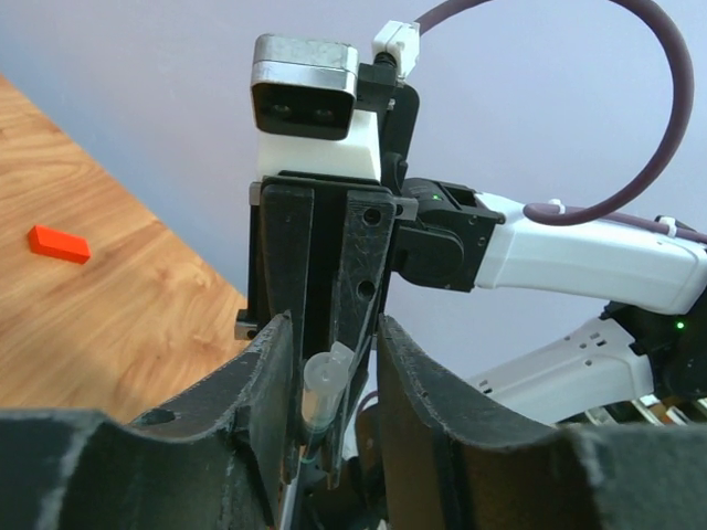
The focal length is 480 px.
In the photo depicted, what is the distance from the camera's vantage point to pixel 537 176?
2.171ft

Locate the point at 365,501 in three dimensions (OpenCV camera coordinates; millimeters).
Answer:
(10, 216, 432)

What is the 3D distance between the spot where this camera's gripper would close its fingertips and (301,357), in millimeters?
69

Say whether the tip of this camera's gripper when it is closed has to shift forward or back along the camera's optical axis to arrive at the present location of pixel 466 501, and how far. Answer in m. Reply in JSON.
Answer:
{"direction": "back", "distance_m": 0.094}

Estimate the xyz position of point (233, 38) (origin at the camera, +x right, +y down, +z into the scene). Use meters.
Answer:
(-0.157, -0.297, 0.620)

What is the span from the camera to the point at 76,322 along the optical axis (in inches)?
15.80

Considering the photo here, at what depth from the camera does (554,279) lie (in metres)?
0.35

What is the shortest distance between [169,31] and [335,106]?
0.54 m

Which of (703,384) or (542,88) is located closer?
(703,384)

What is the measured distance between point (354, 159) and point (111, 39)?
0.57 m

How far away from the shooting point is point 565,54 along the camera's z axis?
61.3 cm

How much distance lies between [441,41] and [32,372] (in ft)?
1.89

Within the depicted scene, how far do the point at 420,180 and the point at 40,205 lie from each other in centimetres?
38.1

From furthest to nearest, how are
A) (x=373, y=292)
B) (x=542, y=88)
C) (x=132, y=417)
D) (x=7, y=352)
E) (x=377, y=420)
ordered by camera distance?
(x=542, y=88)
(x=377, y=420)
(x=132, y=417)
(x=7, y=352)
(x=373, y=292)

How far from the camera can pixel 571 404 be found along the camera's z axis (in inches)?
16.12

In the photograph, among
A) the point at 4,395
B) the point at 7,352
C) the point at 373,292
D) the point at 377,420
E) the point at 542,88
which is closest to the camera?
the point at 373,292

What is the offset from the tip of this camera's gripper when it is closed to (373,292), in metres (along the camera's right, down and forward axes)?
(0.014, -0.007, 0.062)

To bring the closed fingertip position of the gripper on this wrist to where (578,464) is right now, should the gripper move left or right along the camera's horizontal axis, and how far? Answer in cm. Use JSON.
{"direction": "right", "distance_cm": 2.1}

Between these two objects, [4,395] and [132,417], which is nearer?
[4,395]

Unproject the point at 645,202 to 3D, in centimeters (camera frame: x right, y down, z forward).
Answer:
(40.5, -8.7, 67.0)

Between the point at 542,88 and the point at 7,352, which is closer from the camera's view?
the point at 7,352

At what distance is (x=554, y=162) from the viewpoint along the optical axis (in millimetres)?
655

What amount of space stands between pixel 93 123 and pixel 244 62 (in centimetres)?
22.9

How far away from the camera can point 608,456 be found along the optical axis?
0.03 m

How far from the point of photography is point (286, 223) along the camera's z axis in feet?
0.68

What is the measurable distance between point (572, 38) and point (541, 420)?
47.5 cm

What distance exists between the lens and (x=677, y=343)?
378mm
